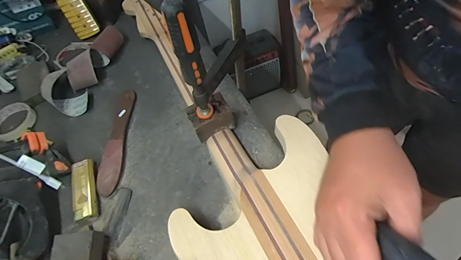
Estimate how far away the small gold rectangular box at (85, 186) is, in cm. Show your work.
Endpoints: (80, 161), (87, 217)
True span ≈ 9.8 cm
Span in pixels = √((87 − 80)² + (217 − 161)²) = 56 px
Focal length ≈ 280 px
Depth = focal length × true span ÷ span in pixels = 280 × 9.8 ÷ 56 = 49.0 cm
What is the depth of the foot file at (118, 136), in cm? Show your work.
Endpoints: (130, 89), (103, 197)
True span ≈ 21.4 cm
Span in pixels = √((130 − 103)² + (197 − 89)²) = 111 px
Depth = focal length × true span ÷ span in pixels = 280 × 21.4 ÷ 111 = 54.0 cm
